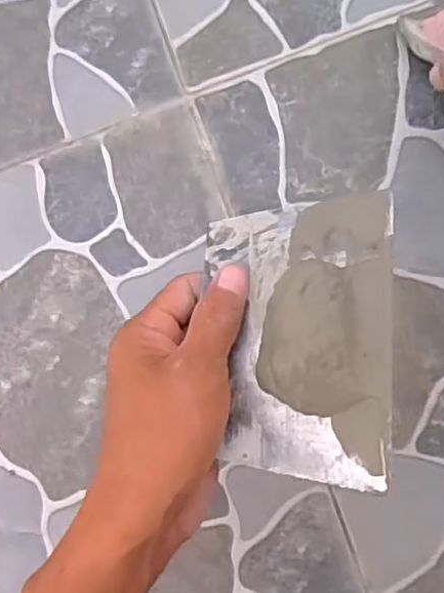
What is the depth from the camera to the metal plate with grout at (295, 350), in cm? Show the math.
Edges: (351, 194), (351, 489)
Real size parallel to the image plane ≈ 13.9 cm
Size in the image = 489 − 194 = 295 px
Focal length ≈ 620 px
Distance = focal length × real size ÷ size in the image = 620 × 13.9 ÷ 295 = 29.2 cm
